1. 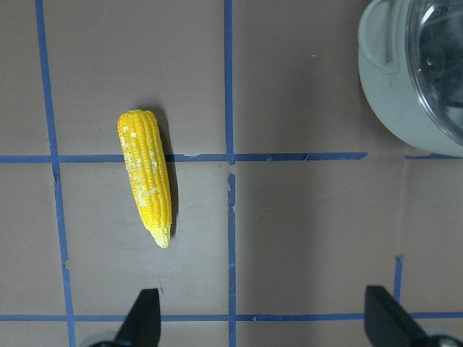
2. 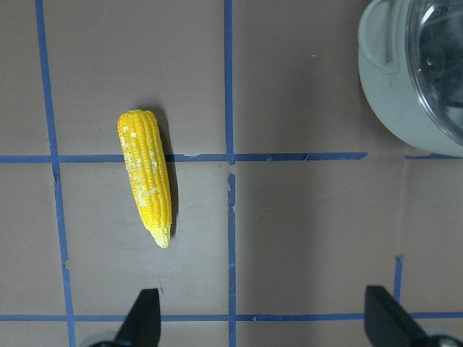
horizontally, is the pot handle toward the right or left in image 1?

right

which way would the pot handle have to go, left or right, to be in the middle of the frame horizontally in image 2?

left

